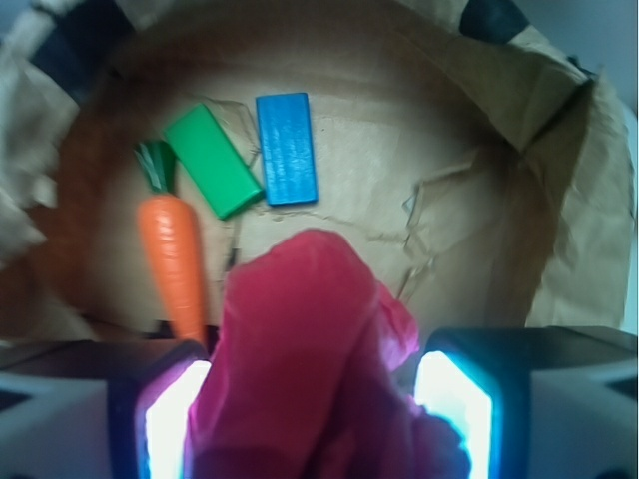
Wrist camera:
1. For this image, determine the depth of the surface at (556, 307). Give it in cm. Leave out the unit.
10.5
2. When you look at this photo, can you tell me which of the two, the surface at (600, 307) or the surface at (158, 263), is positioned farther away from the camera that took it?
surface at (158, 263)
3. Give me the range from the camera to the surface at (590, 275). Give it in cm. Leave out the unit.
9.9
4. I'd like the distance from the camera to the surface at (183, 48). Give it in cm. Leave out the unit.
19.2
